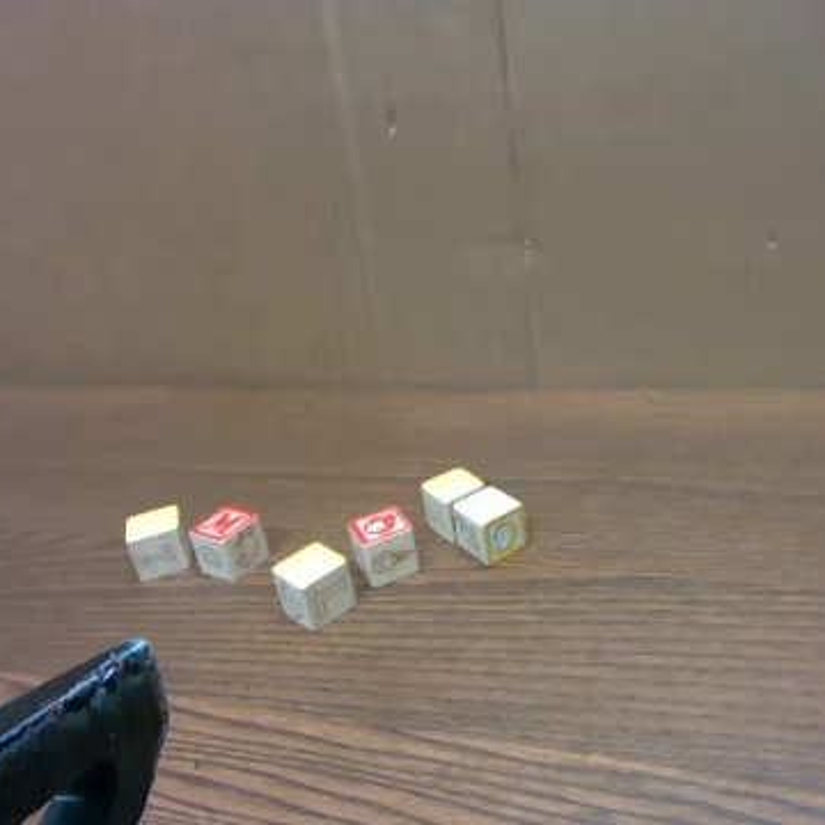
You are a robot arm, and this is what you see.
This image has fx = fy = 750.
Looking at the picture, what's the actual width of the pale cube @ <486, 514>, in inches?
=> approximately 1.6 in
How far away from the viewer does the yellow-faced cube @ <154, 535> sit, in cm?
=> approximately 44.4 cm
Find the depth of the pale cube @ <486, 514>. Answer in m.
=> approximately 0.427 m
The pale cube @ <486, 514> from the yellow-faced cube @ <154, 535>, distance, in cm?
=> approximately 20.1 cm
